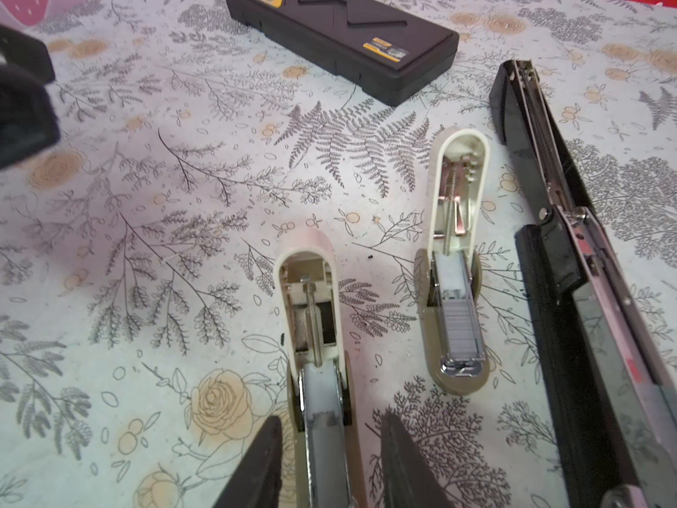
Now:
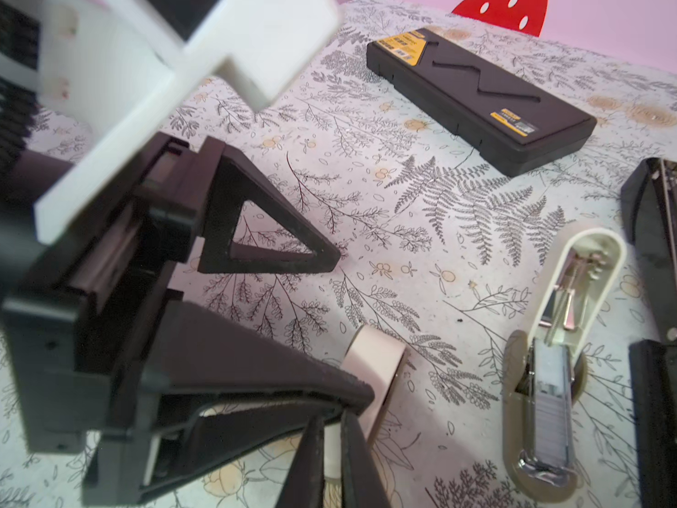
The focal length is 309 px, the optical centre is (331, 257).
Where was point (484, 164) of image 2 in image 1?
[368, 99]
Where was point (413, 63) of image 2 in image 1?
[278, 5]
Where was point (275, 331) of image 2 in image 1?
[183, 327]
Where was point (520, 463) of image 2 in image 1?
[442, 368]
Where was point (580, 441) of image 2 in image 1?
[488, 330]
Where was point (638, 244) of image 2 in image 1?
[509, 143]
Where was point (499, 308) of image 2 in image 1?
[404, 235]
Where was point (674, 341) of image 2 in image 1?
[544, 219]
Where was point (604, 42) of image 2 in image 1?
out of view
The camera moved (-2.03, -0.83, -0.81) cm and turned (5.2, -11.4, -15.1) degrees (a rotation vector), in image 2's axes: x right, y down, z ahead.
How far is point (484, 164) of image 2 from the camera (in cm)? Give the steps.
Match in image 1: (368, 99)
Lens distortion: small, but non-square pixels can throw off triangulation
Depth: about 26.9 cm
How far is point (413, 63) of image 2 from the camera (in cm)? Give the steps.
Match in image 1: (278, 5)
Lens distortion: small, but non-square pixels can throw off triangulation
Depth: about 33.5 cm
